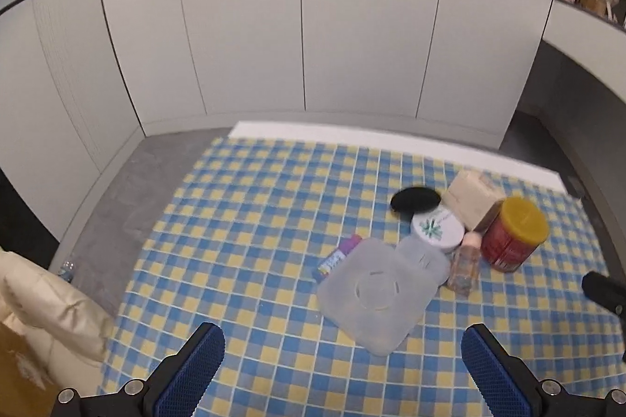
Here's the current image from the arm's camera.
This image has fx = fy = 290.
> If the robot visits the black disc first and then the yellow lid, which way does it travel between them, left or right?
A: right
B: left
A
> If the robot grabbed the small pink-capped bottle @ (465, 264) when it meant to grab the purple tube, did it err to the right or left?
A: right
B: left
A
